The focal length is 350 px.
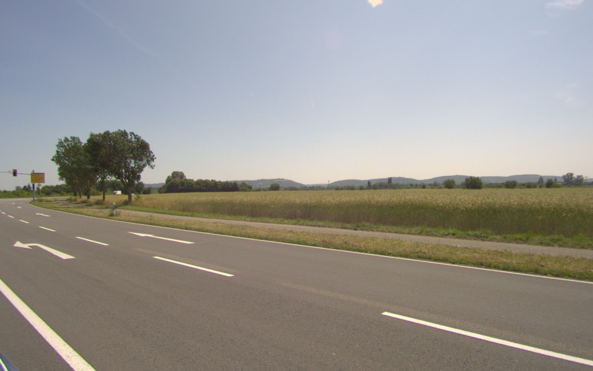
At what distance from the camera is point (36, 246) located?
33.0ft

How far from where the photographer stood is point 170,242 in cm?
1095

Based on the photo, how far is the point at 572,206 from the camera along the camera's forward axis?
508 inches

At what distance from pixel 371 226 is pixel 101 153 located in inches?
1486

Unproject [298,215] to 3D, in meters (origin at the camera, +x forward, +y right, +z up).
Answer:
(20.54, 0.12, -1.74)

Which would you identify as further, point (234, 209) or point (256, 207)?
point (234, 209)

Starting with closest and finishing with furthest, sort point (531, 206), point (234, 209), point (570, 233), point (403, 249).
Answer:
point (403, 249) < point (570, 233) < point (531, 206) < point (234, 209)

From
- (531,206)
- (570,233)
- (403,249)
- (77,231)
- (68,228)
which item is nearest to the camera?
(403,249)

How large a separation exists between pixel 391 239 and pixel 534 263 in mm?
4327

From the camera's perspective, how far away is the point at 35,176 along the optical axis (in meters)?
66.5

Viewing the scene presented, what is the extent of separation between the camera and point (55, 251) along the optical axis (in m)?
9.17

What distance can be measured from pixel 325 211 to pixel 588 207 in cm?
1083

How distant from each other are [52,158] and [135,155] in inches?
1890

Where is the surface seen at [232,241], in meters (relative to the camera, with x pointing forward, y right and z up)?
(11.59, -2.15, -1.85)

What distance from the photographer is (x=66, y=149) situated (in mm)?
63396

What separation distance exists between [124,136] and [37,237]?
1339 inches

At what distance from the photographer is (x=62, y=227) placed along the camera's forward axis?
16.7 metres

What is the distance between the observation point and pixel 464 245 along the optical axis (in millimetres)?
11103

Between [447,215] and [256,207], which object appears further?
[256,207]

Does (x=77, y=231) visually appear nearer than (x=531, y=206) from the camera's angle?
No

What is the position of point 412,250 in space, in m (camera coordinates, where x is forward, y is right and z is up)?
(9.24, 3.02, -1.65)

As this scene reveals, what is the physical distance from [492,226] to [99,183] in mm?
55284

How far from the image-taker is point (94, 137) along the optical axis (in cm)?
4035
